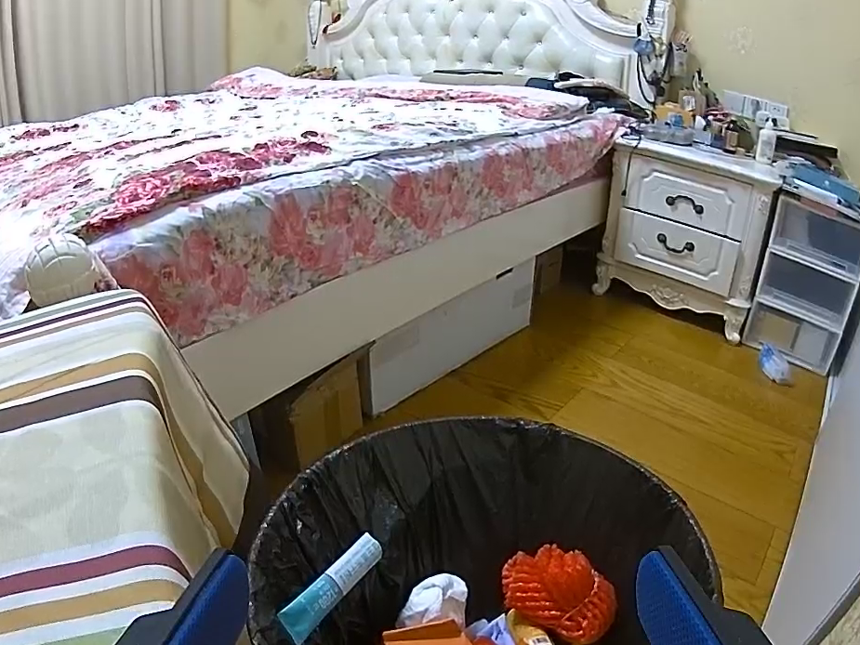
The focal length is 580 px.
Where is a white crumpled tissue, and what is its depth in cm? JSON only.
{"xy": [432, 600], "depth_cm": 38.1}
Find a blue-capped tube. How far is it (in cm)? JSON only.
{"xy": [331, 593], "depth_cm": 33.2}
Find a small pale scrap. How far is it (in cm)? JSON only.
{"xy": [772, 361], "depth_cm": 153.2}
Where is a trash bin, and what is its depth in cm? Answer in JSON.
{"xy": [628, 477], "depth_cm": 38.3}
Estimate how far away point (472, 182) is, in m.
1.193
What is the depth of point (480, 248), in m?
1.321
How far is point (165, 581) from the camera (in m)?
0.218
